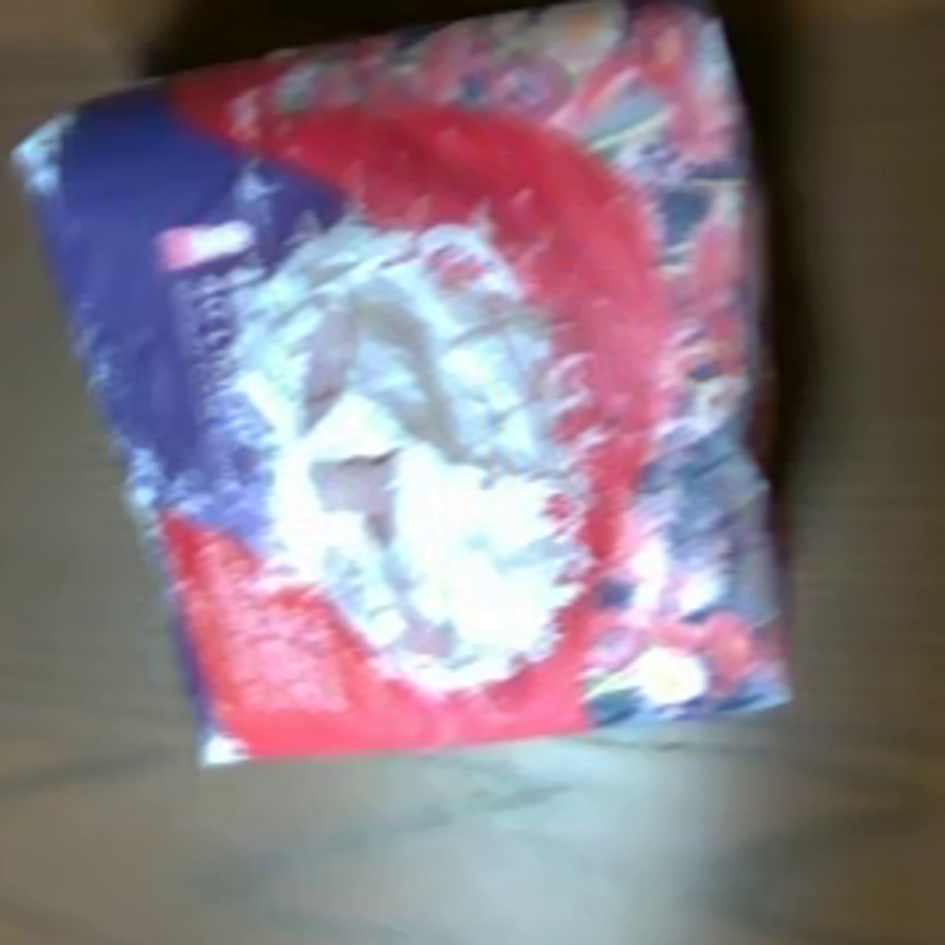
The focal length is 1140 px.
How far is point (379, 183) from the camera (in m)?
0.175
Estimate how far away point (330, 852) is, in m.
0.310
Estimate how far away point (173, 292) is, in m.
0.186
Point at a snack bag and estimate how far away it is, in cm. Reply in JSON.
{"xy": [407, 236], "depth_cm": 17.6}
